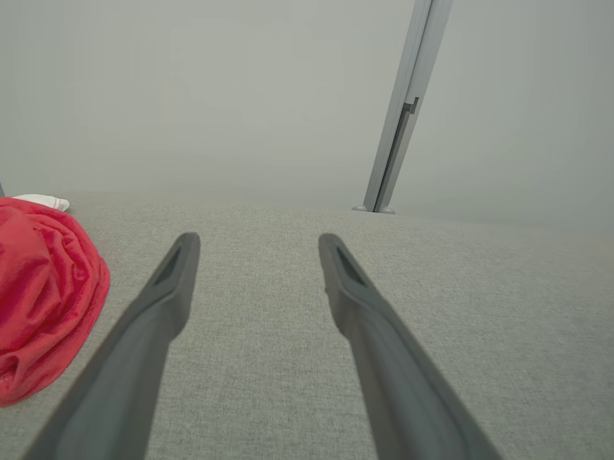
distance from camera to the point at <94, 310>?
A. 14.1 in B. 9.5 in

B.

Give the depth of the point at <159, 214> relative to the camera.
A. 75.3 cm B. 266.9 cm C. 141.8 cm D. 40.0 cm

D.

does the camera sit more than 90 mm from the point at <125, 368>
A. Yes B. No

B.

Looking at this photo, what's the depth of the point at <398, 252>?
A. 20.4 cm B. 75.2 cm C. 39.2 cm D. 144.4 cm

C.

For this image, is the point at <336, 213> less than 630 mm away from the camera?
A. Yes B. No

A.

